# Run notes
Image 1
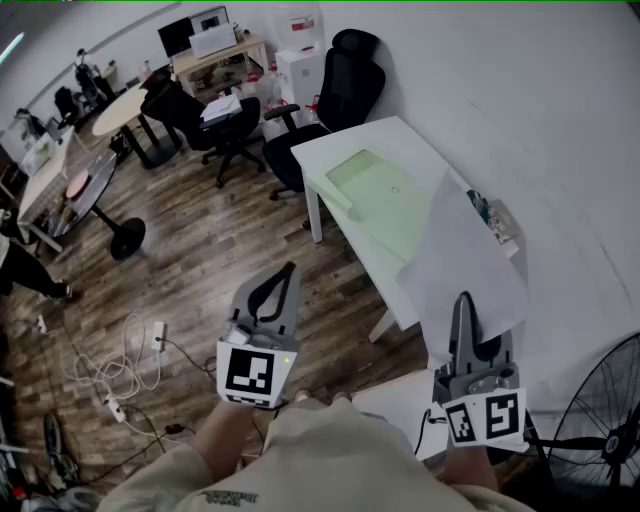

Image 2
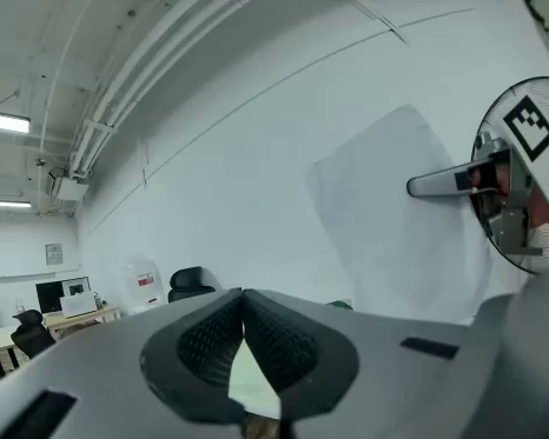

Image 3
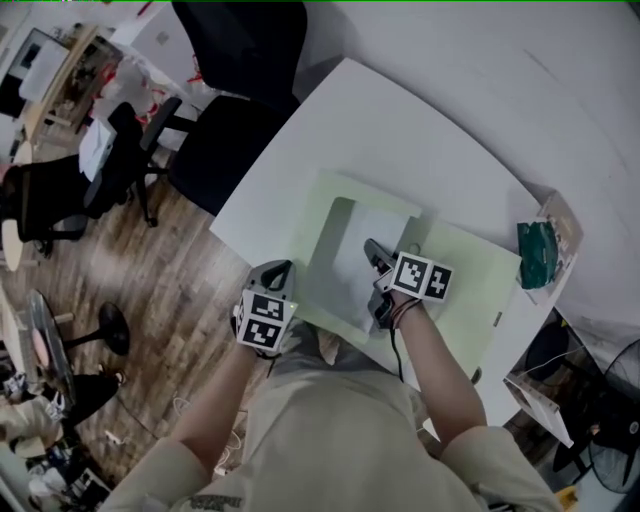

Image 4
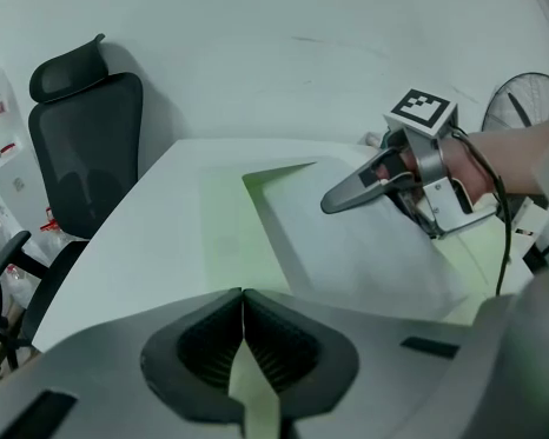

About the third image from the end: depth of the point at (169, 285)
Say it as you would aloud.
Five feet.
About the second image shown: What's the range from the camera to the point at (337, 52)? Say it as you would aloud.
Three feet.
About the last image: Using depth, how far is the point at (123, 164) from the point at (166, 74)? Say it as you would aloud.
One foot.
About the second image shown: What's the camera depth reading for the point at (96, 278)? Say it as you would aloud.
Nine feet.
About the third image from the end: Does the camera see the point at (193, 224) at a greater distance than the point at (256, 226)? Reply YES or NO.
YES.
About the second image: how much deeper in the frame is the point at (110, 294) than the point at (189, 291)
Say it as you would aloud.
Four feet.
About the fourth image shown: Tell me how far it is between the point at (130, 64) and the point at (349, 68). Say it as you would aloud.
Two feet.
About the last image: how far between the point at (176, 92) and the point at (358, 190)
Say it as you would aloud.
Two feet.
